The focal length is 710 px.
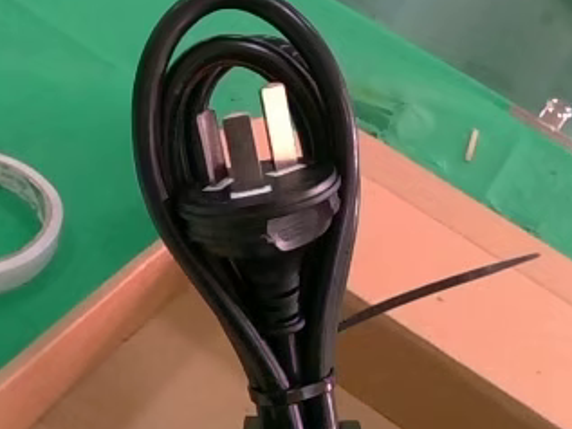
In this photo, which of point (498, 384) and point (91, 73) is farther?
point (91, 73)

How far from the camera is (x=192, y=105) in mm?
124

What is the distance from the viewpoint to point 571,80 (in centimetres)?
283.8

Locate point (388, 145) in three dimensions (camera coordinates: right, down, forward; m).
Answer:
(0.080, -0.054, 0.551)

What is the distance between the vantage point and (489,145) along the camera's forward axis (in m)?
0.602

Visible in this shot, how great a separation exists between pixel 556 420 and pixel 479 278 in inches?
4.80

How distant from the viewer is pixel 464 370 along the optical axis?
1.111 feet

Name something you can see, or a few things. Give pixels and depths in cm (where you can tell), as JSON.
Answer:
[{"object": "box", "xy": [118, 411], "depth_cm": 31.5}, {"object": "cable", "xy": [251, 195]}]

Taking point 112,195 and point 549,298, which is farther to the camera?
point 549,298

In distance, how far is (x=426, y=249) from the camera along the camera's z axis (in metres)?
0.445

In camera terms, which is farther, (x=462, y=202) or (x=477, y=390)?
(x=462, y=202)

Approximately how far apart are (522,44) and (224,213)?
120.40 inches

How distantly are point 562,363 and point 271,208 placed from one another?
327mm

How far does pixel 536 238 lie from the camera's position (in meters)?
0.520

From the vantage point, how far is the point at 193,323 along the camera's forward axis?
362 mm

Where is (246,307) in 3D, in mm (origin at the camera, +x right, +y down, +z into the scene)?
(-7, 17, 128)

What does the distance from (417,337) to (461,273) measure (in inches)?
4.32

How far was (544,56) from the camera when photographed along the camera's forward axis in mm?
2909
